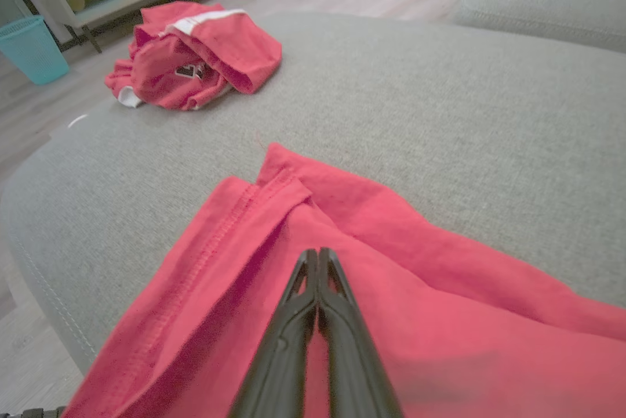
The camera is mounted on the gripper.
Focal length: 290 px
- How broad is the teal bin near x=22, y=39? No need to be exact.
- 210 mm
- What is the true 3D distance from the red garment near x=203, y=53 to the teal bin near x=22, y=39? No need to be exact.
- 1686 mm
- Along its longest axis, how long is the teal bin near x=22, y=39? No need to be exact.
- 314 mm
